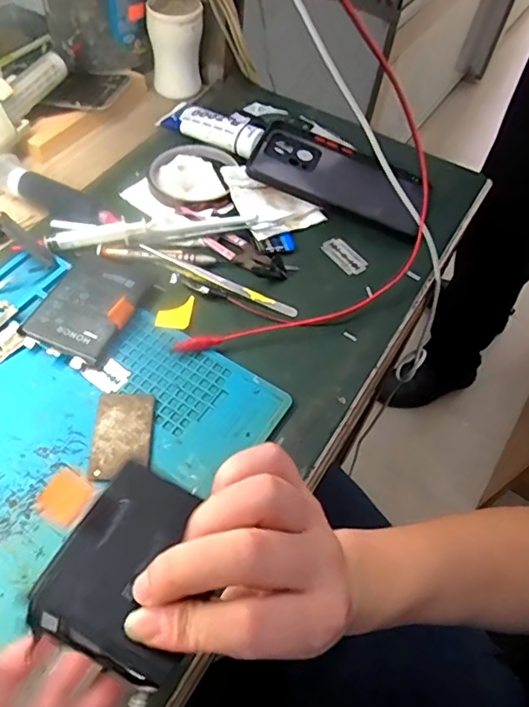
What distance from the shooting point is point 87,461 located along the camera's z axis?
1.084 feet

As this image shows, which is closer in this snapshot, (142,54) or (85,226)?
(85,226)

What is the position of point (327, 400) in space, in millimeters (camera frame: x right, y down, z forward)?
(44, 33, 372)

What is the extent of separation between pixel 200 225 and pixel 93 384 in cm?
16.7

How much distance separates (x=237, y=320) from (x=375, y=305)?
109mm

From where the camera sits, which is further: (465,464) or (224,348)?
(465,464)

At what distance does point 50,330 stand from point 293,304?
18.1 cm

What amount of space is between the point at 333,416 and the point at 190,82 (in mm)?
415

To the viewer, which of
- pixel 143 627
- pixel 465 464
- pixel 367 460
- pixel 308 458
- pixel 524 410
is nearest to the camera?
pixel 143 627

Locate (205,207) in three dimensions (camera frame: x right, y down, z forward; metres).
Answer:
(-0.052, -0.127, 0.469)

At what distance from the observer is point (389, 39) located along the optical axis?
1.134 m

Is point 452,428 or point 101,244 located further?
point 452,428

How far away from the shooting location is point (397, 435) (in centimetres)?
119.6

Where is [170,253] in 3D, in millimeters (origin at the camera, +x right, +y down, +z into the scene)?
(-76, -80, 431)

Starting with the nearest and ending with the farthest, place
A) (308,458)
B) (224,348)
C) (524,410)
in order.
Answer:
(308,458) < (224,348) < (524,410)

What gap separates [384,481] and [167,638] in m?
0.987

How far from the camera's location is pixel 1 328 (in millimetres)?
379

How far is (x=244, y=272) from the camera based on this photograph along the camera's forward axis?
42.9cm

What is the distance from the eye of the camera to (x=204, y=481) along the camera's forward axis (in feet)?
1.080

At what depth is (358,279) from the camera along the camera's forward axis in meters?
0.443

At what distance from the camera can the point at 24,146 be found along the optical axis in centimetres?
49.2

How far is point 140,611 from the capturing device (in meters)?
0.205

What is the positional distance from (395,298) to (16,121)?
0.365 m
